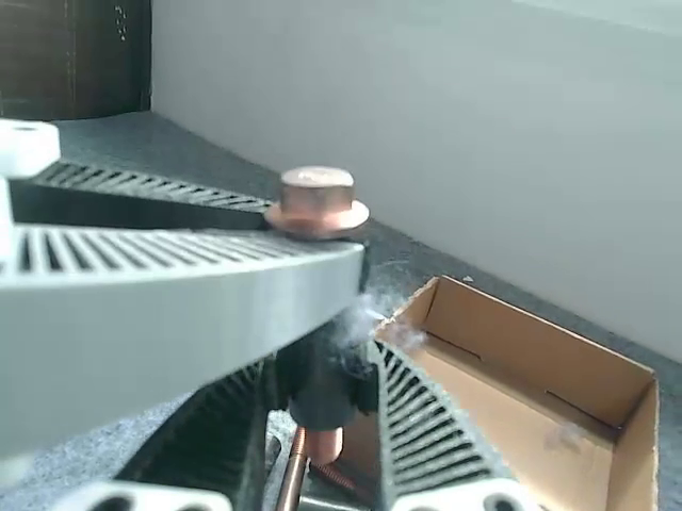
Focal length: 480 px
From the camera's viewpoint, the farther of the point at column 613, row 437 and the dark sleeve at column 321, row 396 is the point at column 613, row 437.
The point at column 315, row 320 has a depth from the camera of eight centimetres.
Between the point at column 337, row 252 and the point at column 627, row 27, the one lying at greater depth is the point at column 627, row 27.
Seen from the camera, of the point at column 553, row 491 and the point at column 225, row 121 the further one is the point at column 225, row 121.
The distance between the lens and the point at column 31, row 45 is fifty-eight centimetres.
